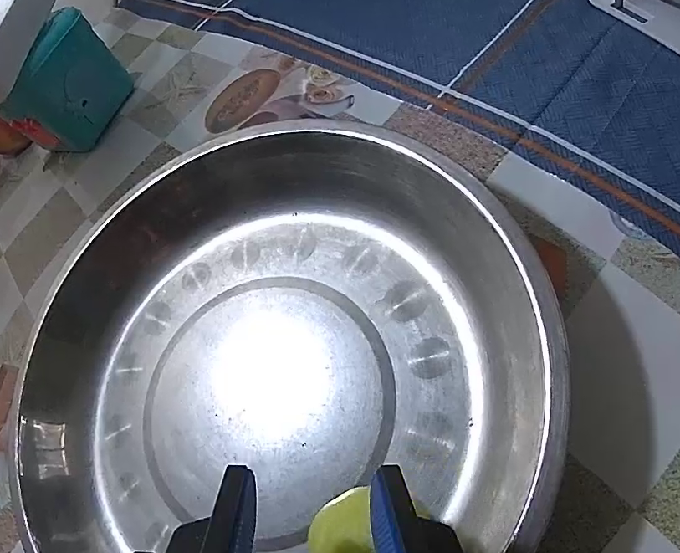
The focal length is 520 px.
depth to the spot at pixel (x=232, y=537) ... 8.4 cm.
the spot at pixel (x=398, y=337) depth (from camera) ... 19.3 cm.
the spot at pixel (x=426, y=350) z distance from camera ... 18.6 cm.
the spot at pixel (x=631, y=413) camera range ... 15.1 cm.
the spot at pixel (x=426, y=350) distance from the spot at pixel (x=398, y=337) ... 1.2 cm.
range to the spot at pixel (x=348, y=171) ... 21.2 cm.
